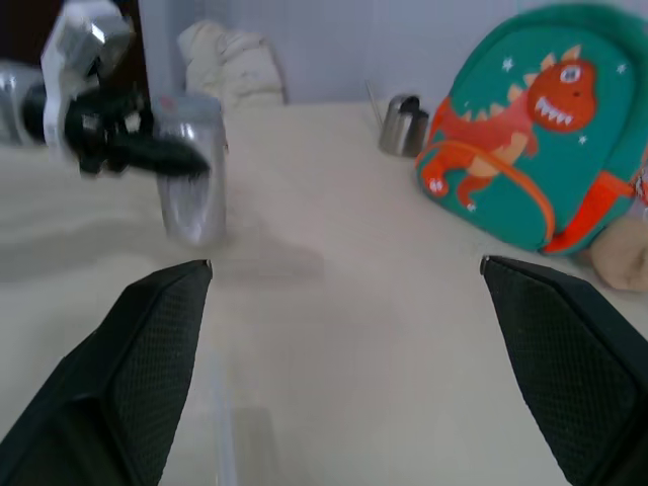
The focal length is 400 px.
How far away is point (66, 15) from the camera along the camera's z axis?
257 mm

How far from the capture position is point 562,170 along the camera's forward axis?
1.451 feet

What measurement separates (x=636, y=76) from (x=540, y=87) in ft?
0.292

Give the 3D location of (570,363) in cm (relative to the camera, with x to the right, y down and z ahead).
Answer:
(4.5, 2.1, 6.9)

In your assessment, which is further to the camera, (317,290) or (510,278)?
(317,290)

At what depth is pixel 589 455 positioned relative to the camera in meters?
0.064

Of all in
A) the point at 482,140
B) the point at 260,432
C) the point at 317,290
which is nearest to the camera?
the point at 260,432

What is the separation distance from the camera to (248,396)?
0.915ft

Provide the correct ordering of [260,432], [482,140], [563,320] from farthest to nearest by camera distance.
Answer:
[482,140]
[260,432]
[563,320]

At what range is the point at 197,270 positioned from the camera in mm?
97

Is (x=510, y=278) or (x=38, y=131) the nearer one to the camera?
(x=510, y=278)

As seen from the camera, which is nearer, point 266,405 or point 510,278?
point 510,278

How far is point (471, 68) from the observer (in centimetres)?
52.0

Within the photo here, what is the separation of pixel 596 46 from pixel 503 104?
106 mm

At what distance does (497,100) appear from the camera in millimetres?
494

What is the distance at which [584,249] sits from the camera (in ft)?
1.589

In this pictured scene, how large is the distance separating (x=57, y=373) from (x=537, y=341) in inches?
3.38

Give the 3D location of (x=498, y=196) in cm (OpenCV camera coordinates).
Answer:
(22.5, -5.5, 48.6)

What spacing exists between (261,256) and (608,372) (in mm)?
365

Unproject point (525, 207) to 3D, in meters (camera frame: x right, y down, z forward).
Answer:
(0.249, -0.041, 0.466)

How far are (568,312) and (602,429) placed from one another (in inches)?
0.74

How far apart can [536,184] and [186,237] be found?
39.0cm

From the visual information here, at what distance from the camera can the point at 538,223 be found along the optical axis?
463 millimetres
